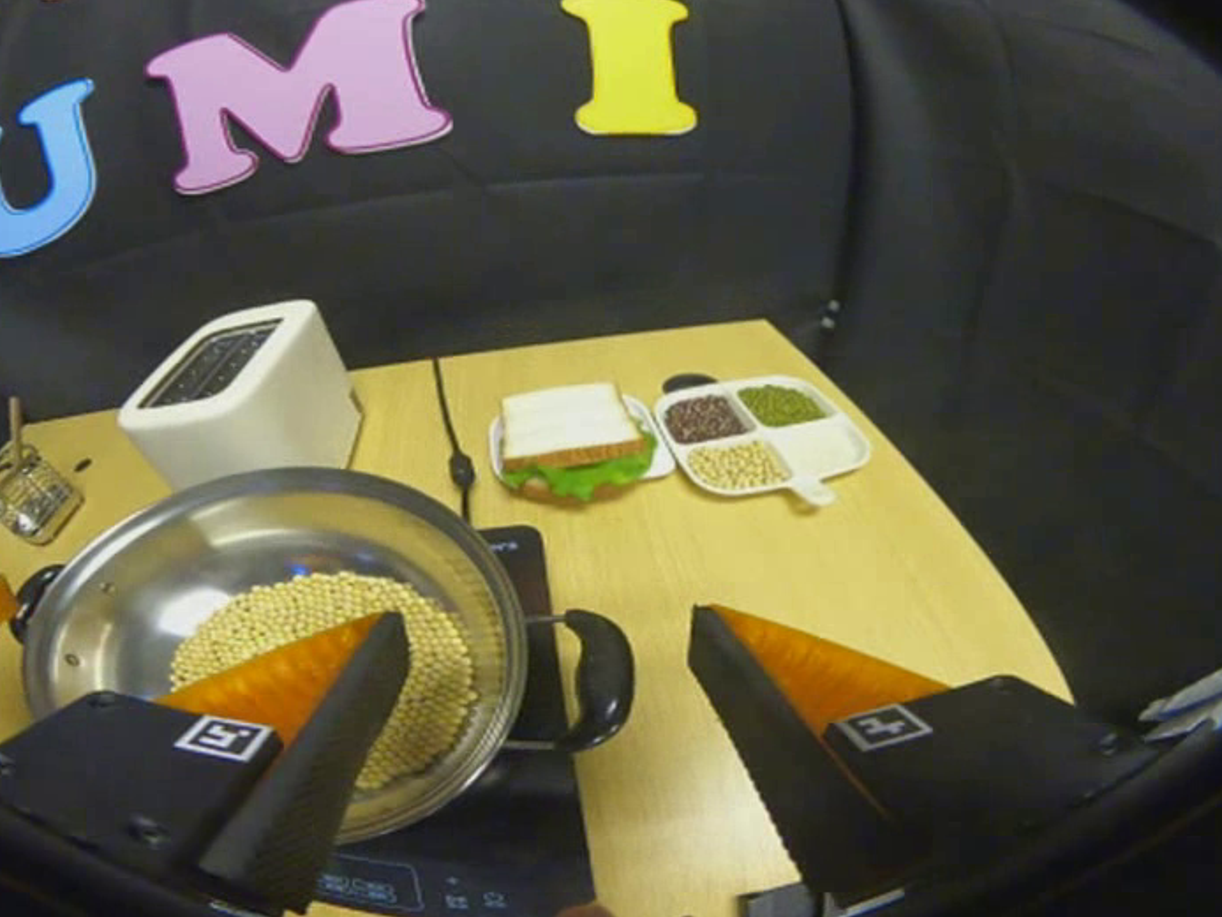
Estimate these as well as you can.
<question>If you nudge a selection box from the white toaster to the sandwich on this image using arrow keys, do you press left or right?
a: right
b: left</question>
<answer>a: right</answer>
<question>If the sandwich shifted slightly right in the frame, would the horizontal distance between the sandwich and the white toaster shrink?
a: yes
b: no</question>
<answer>b: no</answer>
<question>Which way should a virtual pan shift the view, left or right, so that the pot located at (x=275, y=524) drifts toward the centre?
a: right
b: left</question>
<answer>b: left</answer>
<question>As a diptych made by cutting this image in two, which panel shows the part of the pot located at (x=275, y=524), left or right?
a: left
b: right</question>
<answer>a: left</answer>
